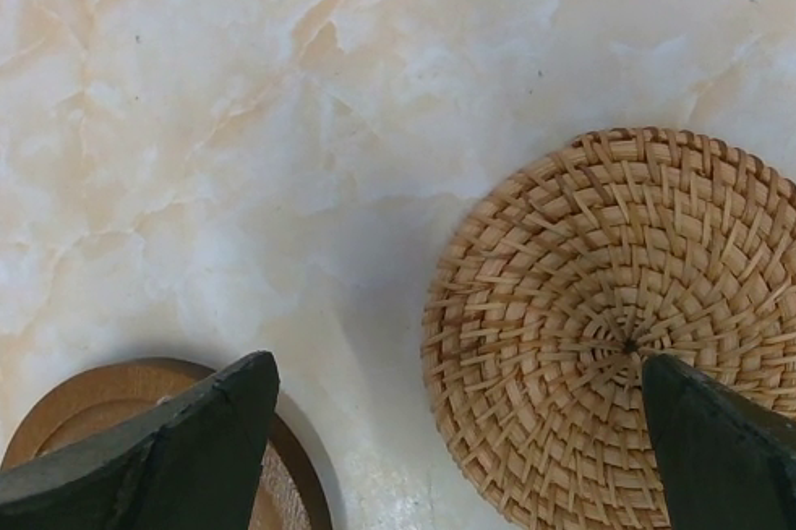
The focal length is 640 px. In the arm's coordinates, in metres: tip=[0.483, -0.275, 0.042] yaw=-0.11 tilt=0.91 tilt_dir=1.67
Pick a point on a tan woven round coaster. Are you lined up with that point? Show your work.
Tan woven round coaster: at (639, 242)
Where the gripper would land if lowered straight down: (473, 366)
Offset right in the picture ≈ 0.041 m
Offset up in the picture ≈ 0.031 m
Picture right, in the arm's axes = (cos(yaw), sin(yaw)) = (cos(-0.11), sin(-0.11)) = (0.994, -0.110)
Picture up, in the arm's axes = (-sin(yaw), cos(yaw)) = (0.110, 0.994)
Move = offset right × picture right + offset up × picture up = 0.041 × (0.994, -0.110) + 0.031 × (0.110, 0.994) = (0.044, 0.026) m
Goal = tip + move = (0.483, -0.275) + (0.044, 0.026) = (0.527, -0.249) m
Distance to move = √(0.044² + 0.026²) = 0.051 m
Lined up (within 0.02 m)? 0.051 ≥ 0.02, so no
